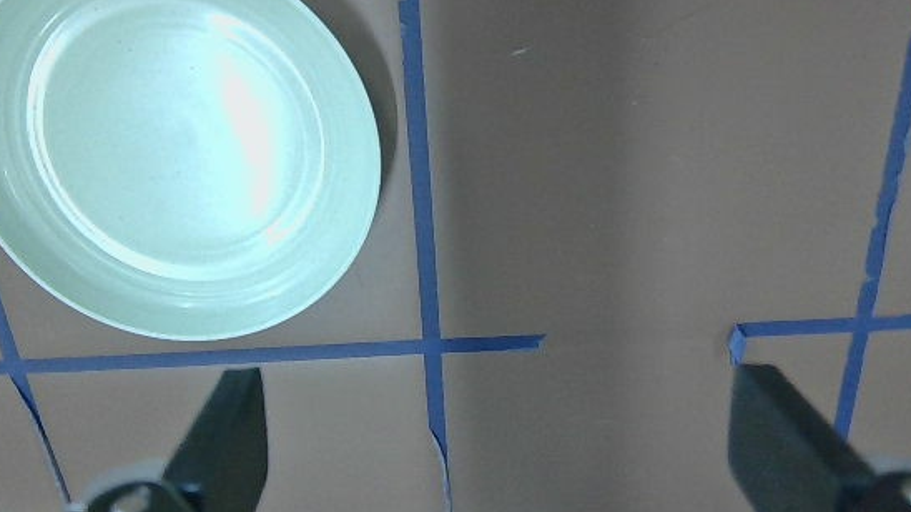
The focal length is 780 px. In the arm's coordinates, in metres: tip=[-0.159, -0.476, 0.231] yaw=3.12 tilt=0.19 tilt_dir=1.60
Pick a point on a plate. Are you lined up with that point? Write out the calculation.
Plate: at (167, 138)
Where the gripper would land: (468, 89)
Offset right in the picture ≈ -0.147 m
Offset up in the picture ≈ -0.020 m
Picture right, in the arm's axes = (cos(yaw), sin(yaw)) = (cos(3.12), sin(3.12)) = (-1.000, 0.022)
Picture up, in the arm's axes = (-sin(yaw), cos(yaw)) = (-0.022, -1.000)
Move = offset right · picture right + offset up · picture up = -0.147 · (-1.000, 0.022) + (-0.020) · (-0.022, -1.000) = (0.147, 0.017) m
Goal = tip + move = (-0.159, -0.476) + (0.147, 0.017) = (-0.012, -0.459) m
Length of the move = √(0.147² + 0.017²) = 0.148 m
Lined up (within 0.02 m)? 0.148 ≥ 0.02, so no
